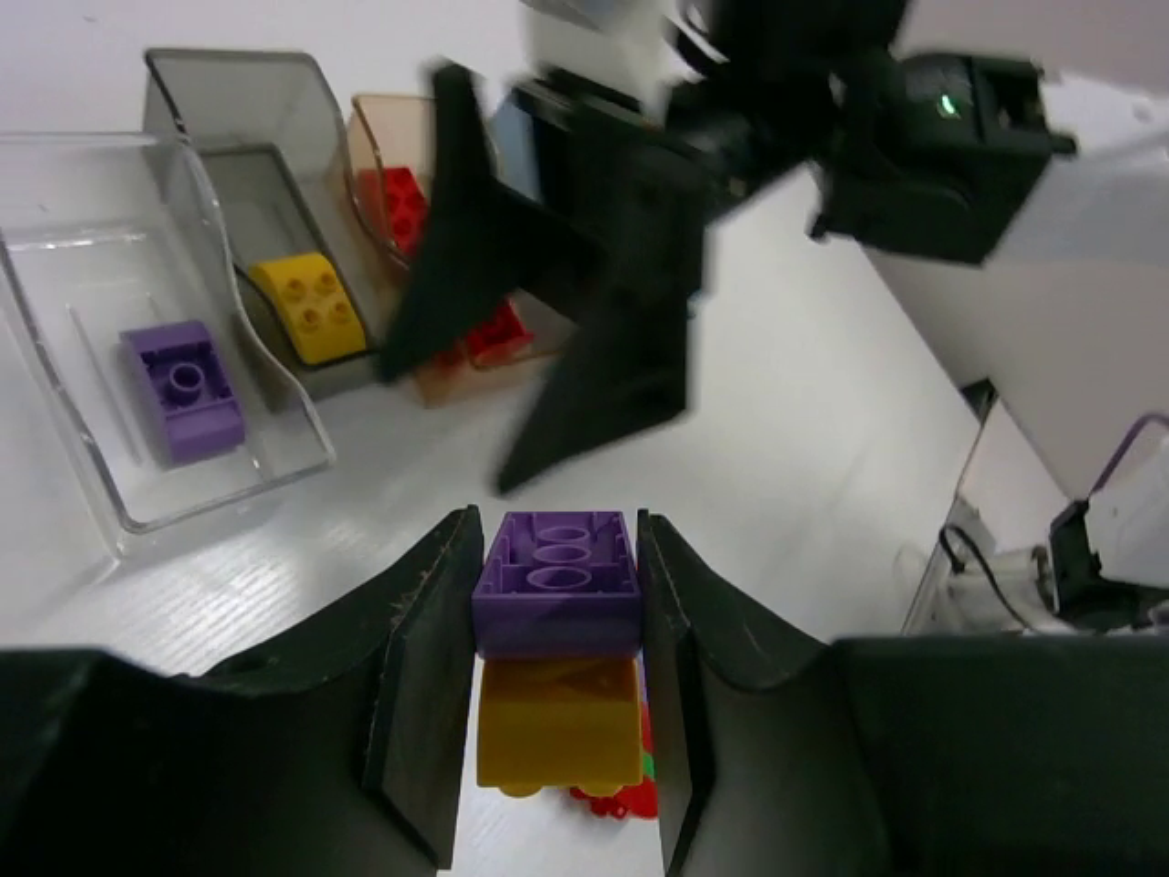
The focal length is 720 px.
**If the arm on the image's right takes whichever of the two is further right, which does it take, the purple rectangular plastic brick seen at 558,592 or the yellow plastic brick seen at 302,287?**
the purple rectangular plastic brick

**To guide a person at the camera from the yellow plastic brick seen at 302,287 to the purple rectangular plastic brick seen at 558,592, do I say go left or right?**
right

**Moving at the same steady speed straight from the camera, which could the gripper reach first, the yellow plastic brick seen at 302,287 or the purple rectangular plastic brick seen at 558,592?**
the purple rectangular plastic brick

